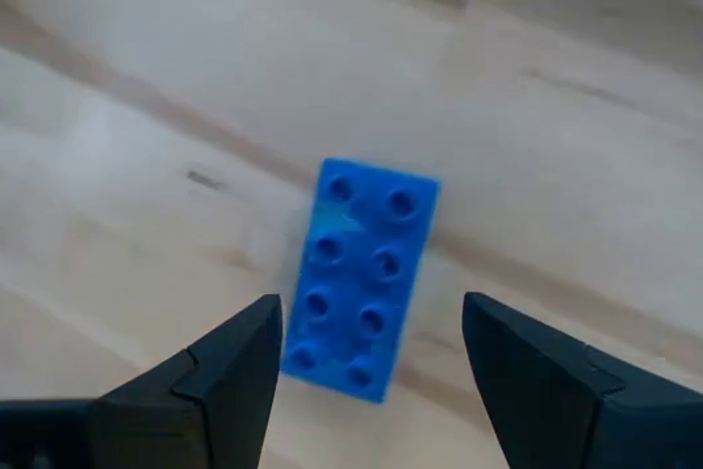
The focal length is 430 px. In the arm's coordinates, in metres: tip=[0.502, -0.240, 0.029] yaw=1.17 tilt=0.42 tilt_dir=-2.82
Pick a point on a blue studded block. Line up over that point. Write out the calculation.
Blue studded block: pixel (359, 279)
Going straight down, the gripper lands at: (382, 304)
Gap right in the image ≈ -0.007 m
Gap up in the image ≈ 0.006 m
Image right, in the arm's axes = (cos(yaw), sin(yaw)) = (cos(1.17), sin(1.17)) = (0.390, 0.921)
Image up, in the arm's axes = (-sin(yaw), cos(yaw)) = (-0.921, 0.390)
Move = gap right × image right + gap up × image up = -0.007 × (0.390, 0.921) + 0.006 × (-0.921, 0.390) = (-0.008, -0.004) m
Goal = tip + move = (0.502, -0.240) + (-0.008, -0.004) = (0.494, -0.244) m
Distance to move = √((-0.008)² + (-0.004)²) = 0.009 m
Lined up before moving (within 0.02 m)? 0.009 < 0.02, so yes
